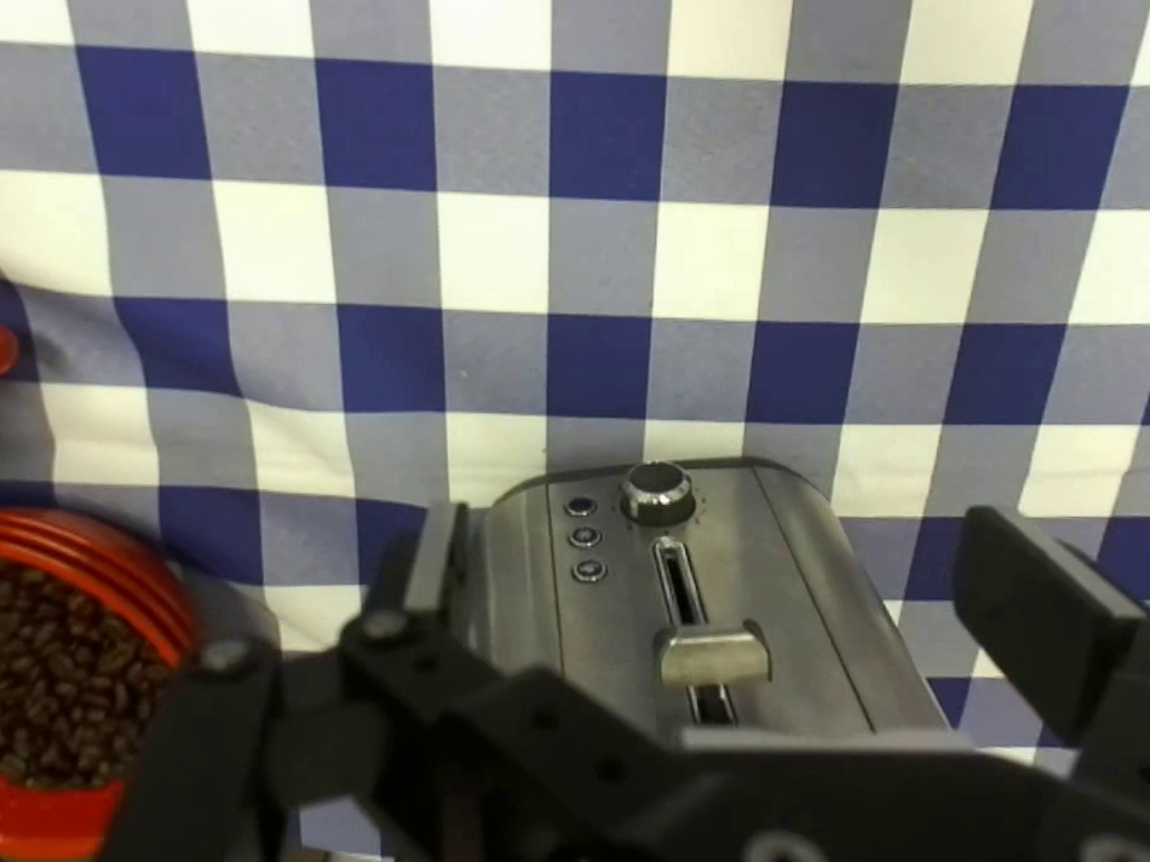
Input: real length of the silver lever? Round it.
Output: 0.03 meters
Input: Report the depth value at the silver lever. Round it.
Output: 0.25 meters
